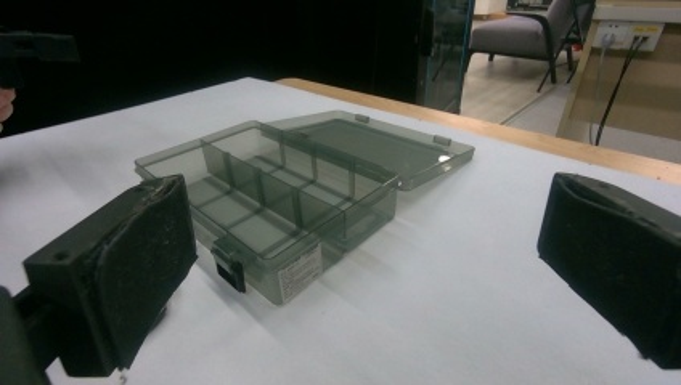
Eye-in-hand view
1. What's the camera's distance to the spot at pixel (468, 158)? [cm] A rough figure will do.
36cm
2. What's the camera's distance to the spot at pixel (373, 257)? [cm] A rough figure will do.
25cm
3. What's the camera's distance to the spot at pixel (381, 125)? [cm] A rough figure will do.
44cm
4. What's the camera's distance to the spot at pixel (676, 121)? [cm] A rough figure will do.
111cm
